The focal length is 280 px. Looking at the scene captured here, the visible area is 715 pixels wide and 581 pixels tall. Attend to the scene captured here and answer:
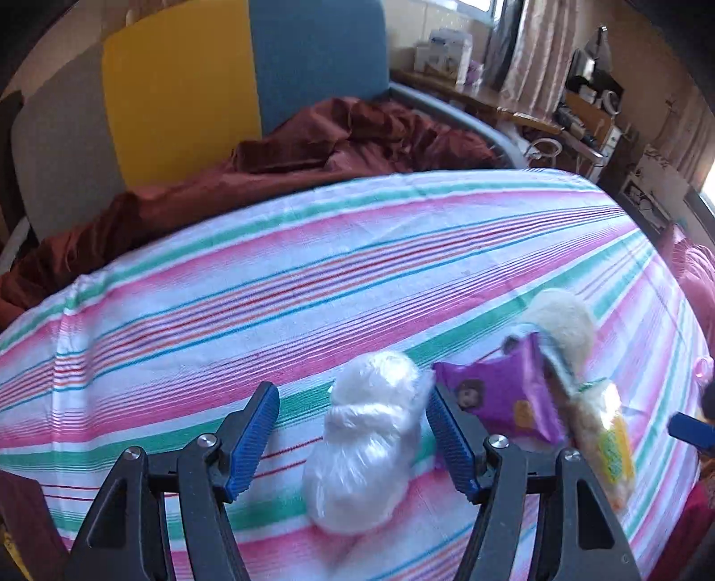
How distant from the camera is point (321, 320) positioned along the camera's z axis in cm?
15.5

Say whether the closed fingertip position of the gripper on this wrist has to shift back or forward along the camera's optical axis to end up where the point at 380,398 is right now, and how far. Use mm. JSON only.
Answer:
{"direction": "back", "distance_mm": 36}

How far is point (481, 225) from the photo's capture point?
0.219m

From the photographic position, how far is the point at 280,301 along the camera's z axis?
16.0 cm

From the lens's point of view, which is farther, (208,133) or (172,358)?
(208,133)

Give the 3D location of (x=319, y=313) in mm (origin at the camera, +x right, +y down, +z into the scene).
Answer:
(-19, 1, 158)

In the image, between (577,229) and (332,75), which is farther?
(332,75)

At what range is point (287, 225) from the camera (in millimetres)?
197

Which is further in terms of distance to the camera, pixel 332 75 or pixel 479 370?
pixel 332 75

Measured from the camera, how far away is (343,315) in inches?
6.22

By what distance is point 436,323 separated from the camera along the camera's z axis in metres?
0.160

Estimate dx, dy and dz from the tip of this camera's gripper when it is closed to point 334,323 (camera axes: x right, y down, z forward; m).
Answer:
(-0.009, -0.028, 0.024)

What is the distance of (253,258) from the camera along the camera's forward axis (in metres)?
0.177

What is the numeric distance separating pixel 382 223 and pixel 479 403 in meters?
0.150

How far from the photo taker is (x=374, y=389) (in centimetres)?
9.7

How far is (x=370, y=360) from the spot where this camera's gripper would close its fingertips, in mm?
30

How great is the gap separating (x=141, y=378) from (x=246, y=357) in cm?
7.0

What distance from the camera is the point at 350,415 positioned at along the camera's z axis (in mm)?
94

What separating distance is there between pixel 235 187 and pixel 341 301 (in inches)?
6.03

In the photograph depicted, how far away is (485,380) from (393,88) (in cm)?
82.6

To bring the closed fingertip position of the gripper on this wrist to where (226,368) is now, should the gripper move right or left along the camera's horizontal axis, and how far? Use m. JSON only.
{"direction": "left", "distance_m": 0.066}

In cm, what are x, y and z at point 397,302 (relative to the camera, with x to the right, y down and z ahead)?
(2.8, -0.5, 16.6)

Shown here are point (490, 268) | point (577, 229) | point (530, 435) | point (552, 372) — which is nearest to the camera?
point (530, 435)

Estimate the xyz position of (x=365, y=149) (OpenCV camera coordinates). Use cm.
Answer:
(2.1, -23.7, 35.2)

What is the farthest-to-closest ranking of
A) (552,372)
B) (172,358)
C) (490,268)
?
(490,268) > (172,358) > (552,372)

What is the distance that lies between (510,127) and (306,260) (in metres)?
0.942

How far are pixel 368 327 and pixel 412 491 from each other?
0.091 m
